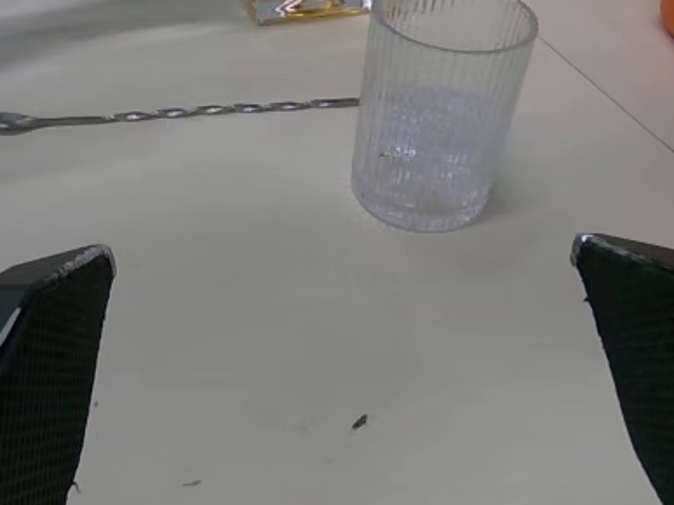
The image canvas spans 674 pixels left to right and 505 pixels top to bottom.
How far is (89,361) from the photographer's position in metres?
0.092

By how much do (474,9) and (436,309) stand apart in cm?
13.5

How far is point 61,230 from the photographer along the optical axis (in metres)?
0.298

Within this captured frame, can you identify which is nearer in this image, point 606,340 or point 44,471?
point 44,471

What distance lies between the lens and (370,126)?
30.0cm

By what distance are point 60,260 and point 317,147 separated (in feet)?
0.910

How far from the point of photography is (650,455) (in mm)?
90

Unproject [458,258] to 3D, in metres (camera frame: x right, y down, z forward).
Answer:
(0.054, 0.002, 0.312)

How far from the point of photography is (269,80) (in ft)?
1.298

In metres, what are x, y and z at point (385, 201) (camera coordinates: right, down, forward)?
(0.022, -0.024, 0.314)

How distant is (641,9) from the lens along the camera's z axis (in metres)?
0.507

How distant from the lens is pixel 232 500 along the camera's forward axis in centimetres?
22.3

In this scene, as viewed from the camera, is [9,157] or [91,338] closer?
[91,338]

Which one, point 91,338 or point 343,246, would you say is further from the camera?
point 343,246

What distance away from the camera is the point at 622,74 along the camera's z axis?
1.438ft

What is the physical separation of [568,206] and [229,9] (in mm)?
261

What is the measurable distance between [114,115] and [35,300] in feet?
1.018

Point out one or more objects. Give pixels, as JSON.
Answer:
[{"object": "glass", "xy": [443, 101]}]
